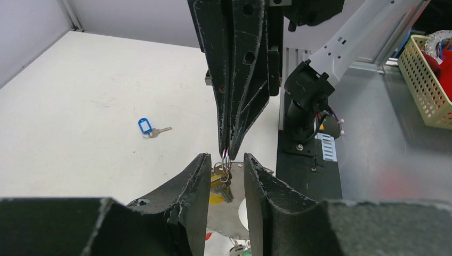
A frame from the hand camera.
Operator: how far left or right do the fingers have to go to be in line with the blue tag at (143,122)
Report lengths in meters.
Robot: Left by 0.195 meters
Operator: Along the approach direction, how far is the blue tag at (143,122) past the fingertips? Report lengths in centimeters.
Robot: Approx. 26.8 centimeters
